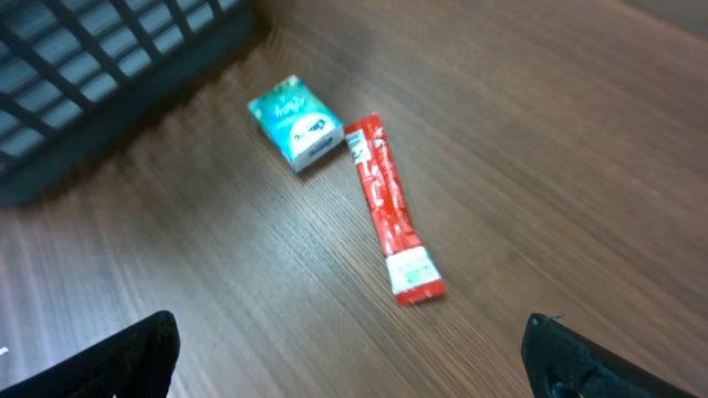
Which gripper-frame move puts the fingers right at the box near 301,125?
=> Left: 41 mm; up: 5 mm; forward: 214 mm
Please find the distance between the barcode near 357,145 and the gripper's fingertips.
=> 219 mm
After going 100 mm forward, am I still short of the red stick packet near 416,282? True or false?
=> True
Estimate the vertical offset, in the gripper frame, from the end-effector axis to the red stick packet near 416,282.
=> Down: 82 mm
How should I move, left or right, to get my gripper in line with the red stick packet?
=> Right
